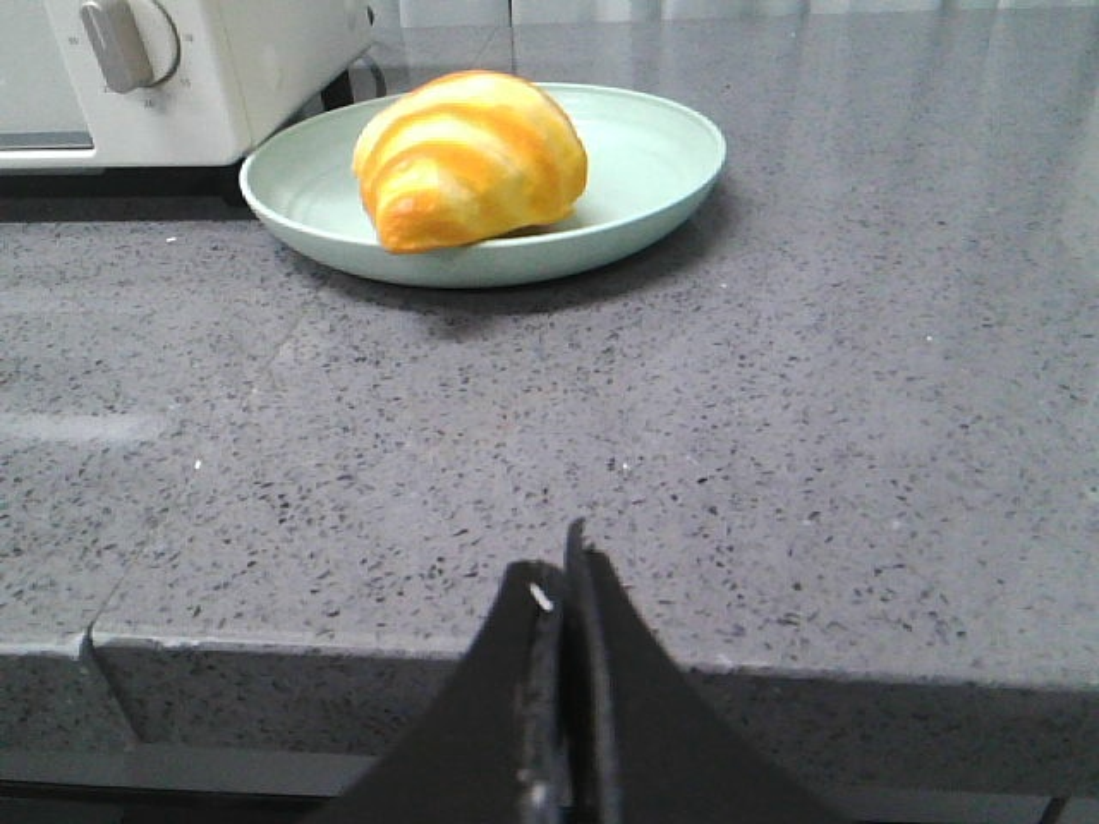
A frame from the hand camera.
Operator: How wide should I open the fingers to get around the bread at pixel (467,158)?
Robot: ~78 millimetres.
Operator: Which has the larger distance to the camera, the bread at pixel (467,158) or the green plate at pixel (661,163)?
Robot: The green plate.
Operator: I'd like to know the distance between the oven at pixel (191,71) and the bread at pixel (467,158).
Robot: ~139 millimetres.
